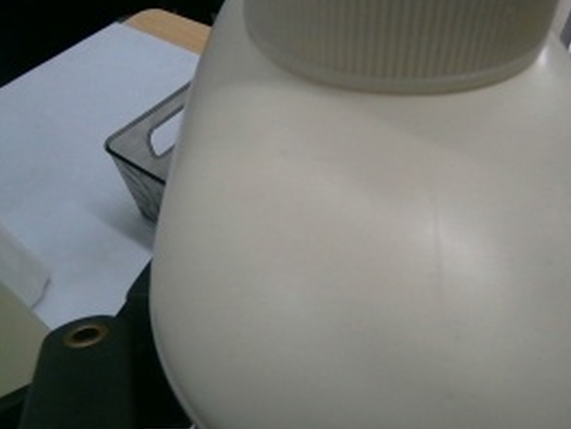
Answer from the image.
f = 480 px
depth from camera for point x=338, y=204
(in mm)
62 mm.
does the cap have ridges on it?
yes, it does
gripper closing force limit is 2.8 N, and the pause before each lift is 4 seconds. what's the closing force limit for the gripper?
2.8 N
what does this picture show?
it's a close-up of a cream-coloured plastic container with a ribbed cap, with a white surface and a see-through basket behind it.
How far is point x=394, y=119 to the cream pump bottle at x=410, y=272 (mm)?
23 mm.
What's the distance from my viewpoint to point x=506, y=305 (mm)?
57 mm.
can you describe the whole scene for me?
a big off-white plastic container with a ribbed cap fills most of the view, seen very close up. behind it on the left there's a see-through grey basket on a white surface with a bit of wood-coloured edge showing. a dark part with a brass-coloured ring sits in the lower left corner.
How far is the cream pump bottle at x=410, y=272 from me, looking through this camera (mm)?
58 mm.
